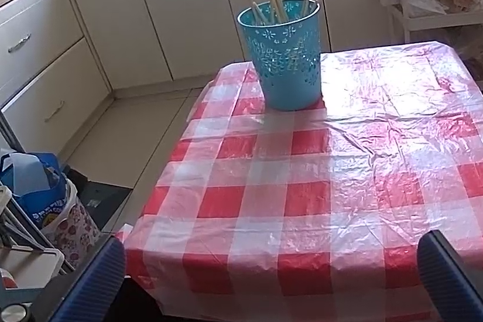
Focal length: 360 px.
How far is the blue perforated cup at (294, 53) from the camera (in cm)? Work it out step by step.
Real size: about 10.7 cm
Edges: (253, 64), (320, 47)
Size in the image = sqrt((320 - 253)^2 + (64 - 47)^2) = 69 px
Distance from the camera = focal length * real size / size in the image = 360 * 10.7 / 69 = 55.8 cm
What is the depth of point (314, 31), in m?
0.525
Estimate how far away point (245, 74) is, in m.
0.729
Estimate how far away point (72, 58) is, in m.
1.434
